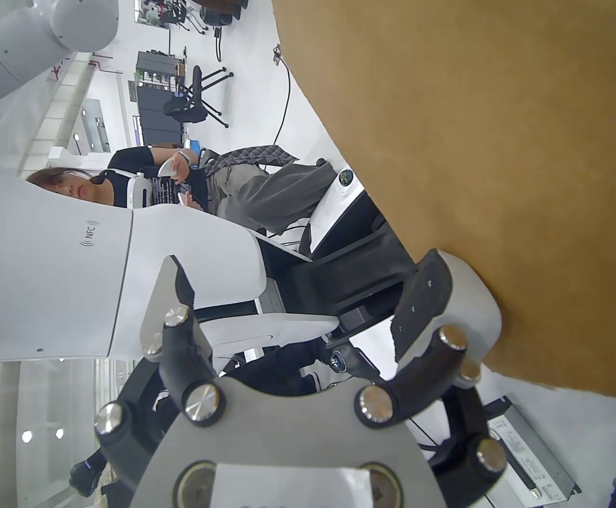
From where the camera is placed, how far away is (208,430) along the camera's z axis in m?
0.051

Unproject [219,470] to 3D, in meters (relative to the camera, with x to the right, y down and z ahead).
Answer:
(-0.018, 0.048, 0.044)

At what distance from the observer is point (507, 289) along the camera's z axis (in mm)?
83

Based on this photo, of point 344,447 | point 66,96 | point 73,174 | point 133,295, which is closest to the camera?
point 344,447

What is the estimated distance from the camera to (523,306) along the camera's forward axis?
7.8cm

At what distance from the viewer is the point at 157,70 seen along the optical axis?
146.60 inches

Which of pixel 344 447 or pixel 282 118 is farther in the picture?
pixel 282 118

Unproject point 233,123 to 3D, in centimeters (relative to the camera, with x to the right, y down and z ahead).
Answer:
(-81.0, -138.3, 255.0)

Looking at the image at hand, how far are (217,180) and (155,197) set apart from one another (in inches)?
10.10

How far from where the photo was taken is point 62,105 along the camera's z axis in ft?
12.637

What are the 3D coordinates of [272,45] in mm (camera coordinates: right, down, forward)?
(-245, -1550, 1688)

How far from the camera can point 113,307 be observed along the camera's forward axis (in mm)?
249

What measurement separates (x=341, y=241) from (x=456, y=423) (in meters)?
0.694

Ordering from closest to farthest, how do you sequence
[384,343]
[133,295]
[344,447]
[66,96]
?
[344,447] < [133,295] < [384,343] < [66,96]

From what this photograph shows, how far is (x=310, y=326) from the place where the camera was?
0.509m

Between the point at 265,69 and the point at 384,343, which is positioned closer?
the point at 384,343

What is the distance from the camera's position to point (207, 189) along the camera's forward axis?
101.4cm

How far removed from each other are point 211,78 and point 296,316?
3.524 meters

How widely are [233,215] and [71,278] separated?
0.653 meters

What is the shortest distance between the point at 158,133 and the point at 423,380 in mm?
5366

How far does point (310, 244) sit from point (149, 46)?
5.606 meters

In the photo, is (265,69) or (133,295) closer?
(133,295)

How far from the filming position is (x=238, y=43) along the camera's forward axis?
2.213 metres
